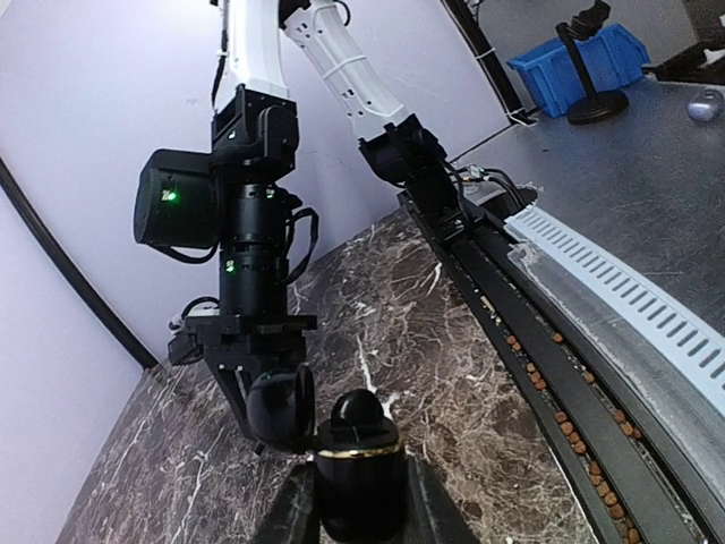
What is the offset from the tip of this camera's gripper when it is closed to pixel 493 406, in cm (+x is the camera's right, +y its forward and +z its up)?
(9.2, 14.9, -3.6)

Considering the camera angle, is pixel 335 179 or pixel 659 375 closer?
pixel 659 375

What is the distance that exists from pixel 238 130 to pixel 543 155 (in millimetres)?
426

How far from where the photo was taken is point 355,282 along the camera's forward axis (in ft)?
1.759

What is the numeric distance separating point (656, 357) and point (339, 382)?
0.911 feet

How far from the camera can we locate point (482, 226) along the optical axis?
1.478ft

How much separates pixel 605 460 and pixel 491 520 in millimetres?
71

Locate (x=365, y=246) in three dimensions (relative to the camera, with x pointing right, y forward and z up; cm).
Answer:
(1.9, 62.7, 4.4)

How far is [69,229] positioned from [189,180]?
0.736 metres

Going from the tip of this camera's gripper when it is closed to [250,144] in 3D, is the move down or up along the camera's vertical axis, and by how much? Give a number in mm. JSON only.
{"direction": "up", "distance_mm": 154}

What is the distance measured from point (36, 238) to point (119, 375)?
39.2 cm

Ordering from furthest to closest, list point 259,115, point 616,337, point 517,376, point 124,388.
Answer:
point 124,388
point 259,115
point 517,376
point 616,337

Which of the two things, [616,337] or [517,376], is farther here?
[517,376]

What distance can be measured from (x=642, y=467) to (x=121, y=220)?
0.915 m

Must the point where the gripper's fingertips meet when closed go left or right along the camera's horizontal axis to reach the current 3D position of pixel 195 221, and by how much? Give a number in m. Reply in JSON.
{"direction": "left", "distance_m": 0.115}

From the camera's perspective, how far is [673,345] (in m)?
0.179

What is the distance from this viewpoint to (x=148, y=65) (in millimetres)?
618

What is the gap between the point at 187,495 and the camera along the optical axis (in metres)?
0.343

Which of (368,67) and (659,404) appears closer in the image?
(659,404)

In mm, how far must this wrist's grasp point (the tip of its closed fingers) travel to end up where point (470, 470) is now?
154

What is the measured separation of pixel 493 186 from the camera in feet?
1.672

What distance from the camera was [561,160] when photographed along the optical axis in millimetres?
457

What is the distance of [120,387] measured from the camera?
760 millimetres

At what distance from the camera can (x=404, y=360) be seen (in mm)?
341

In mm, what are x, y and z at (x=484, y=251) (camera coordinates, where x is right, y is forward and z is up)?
(143, 409, 25)

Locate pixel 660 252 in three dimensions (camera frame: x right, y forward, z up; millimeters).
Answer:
(241, 238, 17)

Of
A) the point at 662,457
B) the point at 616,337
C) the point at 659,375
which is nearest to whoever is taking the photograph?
the point at 662,457
